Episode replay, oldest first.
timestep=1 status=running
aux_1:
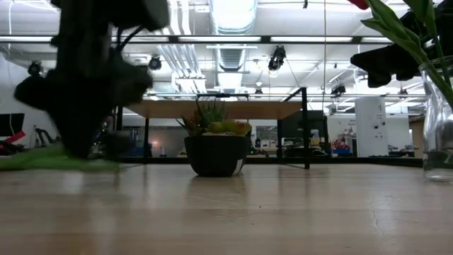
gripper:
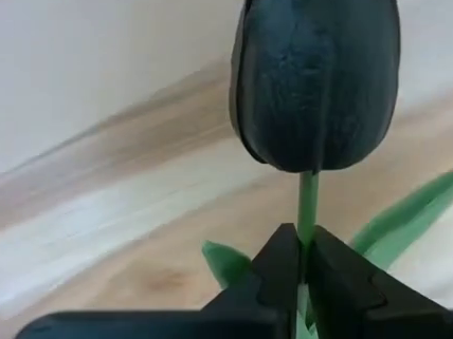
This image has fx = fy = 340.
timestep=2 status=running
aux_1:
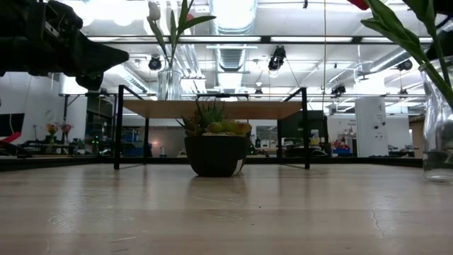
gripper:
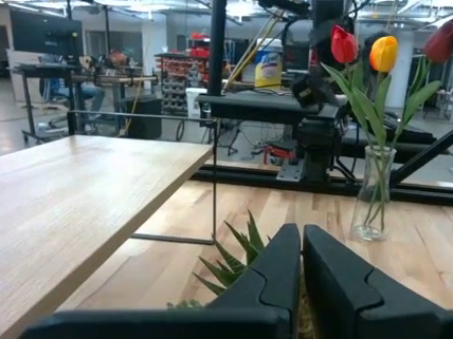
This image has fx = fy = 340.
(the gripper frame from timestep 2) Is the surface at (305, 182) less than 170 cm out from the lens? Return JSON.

{"result": true}

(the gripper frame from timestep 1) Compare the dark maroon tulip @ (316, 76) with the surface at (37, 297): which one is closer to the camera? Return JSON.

{"result": "dark maroon tulip @ (316, 76)"}

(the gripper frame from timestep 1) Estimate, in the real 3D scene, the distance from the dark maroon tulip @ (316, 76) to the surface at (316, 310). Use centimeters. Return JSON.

{"result_cm": 6}

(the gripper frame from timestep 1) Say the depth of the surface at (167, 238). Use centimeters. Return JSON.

{"result_cm": 15}

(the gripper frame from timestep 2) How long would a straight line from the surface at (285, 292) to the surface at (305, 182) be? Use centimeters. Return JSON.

{"result_cm": 71}

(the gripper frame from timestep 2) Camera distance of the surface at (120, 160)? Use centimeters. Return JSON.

{"result_cm": 37}

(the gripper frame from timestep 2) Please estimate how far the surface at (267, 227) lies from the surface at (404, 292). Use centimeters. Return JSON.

{"result_cm": 54}

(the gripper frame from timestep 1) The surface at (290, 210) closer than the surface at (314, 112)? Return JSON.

{"result": false}

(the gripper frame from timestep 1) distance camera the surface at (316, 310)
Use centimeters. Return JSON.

{"result_cm": 8}

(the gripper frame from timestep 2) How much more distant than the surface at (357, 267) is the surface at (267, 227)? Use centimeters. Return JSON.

{"result_cm": 52}

